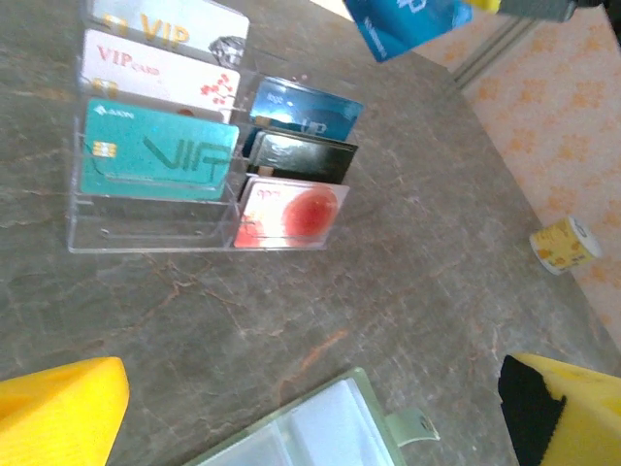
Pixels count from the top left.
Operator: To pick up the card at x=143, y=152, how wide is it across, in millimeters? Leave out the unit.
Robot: 54
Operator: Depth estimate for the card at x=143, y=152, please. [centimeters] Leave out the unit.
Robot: 22
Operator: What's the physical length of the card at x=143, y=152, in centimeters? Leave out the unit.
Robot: 8
